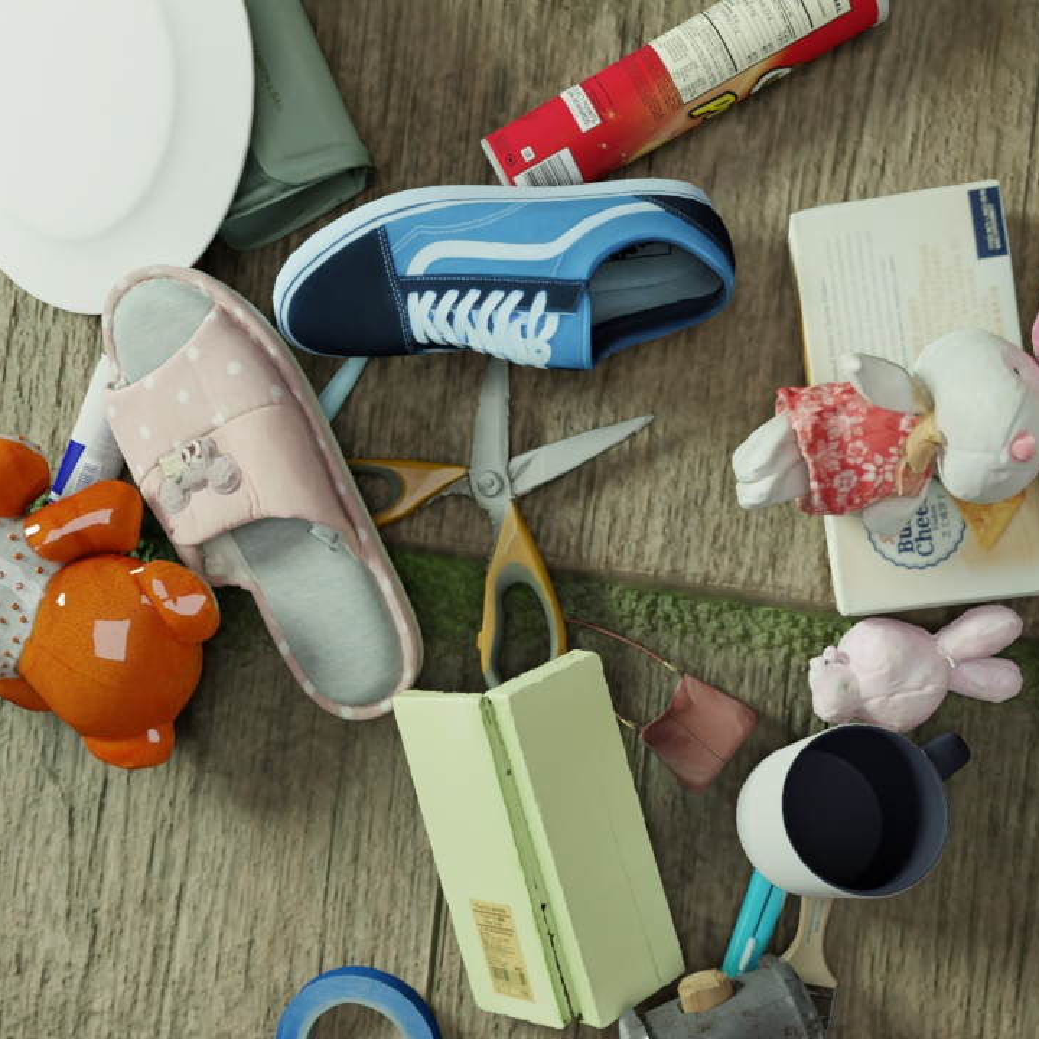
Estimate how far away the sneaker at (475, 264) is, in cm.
67.4
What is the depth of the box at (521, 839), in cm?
68.9
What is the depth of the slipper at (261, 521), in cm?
70.8
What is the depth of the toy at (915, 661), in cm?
68.0
